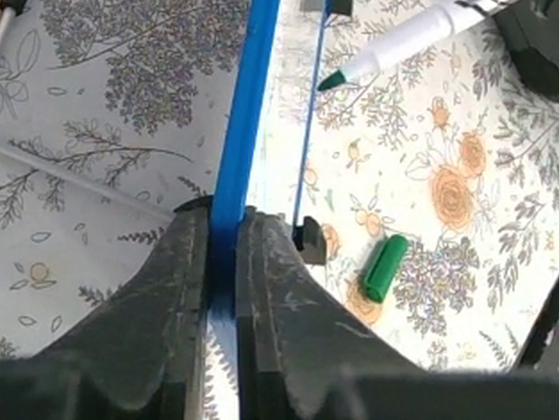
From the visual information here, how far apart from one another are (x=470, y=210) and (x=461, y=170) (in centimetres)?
2.6

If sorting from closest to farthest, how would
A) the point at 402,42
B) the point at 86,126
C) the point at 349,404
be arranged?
the point at 349,404 < the point at 402,42 < the point at 86,126

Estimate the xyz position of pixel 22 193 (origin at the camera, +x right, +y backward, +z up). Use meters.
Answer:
(-0.103, -0.304, 0.007)

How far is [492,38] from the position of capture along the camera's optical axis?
55.3 cm

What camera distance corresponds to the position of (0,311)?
11.52 inches

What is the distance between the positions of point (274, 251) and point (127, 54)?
0.825 feet

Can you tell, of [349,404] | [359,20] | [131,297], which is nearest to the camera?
[349,404]

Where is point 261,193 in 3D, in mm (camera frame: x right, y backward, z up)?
(-4, -156, 4)

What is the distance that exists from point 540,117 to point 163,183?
0.342m

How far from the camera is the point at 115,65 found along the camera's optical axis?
342 mm

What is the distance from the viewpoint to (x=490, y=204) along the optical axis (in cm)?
51.7

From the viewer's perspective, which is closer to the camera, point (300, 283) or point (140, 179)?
point (300, 283)

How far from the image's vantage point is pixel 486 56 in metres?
0.544

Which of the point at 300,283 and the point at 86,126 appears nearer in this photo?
the point at 300,283

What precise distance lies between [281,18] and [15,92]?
0.619 ft

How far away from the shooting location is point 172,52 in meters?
0.364

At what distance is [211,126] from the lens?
0.373 meters

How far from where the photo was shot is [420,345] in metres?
0.448

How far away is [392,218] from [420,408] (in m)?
0.419

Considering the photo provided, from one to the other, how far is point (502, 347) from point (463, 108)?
0.156 meters

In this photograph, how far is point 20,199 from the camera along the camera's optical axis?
0.303 metres

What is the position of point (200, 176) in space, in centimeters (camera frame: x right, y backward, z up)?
(-3.8, -36.4, 1.7)

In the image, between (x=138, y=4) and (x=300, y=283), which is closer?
(x=300, y=283)
